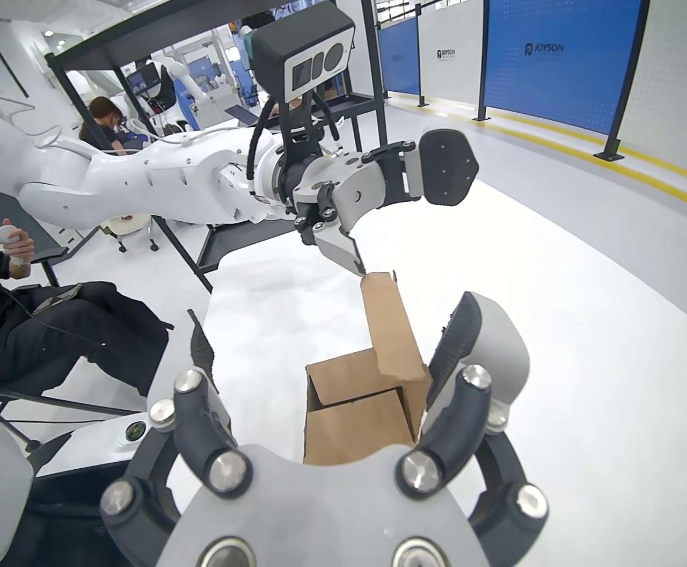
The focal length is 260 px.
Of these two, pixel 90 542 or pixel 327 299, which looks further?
pixel 90 542

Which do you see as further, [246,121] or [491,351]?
[246,121]

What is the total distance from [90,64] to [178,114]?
6.375ft

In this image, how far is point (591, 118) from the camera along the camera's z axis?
5.110 feet

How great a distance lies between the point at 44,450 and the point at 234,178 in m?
0.901

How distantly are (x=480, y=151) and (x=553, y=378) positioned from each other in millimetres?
2347

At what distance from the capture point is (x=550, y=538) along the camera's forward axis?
0.165 m

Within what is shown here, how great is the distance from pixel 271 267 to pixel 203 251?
65.8cm

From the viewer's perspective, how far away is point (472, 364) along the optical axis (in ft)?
0.261

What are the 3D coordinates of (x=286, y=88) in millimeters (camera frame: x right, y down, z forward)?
(-28, -128, 167)

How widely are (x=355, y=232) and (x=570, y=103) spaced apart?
2.338 meters

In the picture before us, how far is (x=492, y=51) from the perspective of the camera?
2019mm

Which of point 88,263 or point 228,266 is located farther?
point 88,263

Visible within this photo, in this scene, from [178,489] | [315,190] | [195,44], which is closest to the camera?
[315,190]

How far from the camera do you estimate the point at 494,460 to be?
0.070 meters

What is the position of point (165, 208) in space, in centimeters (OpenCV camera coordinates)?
(-22.7, -10.1, 35.8)

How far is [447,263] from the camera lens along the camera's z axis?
0.393 meters

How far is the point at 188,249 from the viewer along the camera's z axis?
6.330 ft

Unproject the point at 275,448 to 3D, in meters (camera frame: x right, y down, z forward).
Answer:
(-0.055, 0.172, 0.266)

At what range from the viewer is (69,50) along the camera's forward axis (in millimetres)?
539

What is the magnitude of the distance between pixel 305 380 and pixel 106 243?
3.014m

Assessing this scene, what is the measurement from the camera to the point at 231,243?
3.443 feet

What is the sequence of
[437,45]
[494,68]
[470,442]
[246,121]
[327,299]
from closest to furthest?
[470,442]
[327,299]
[246,121]
[494,68]
[437,45]
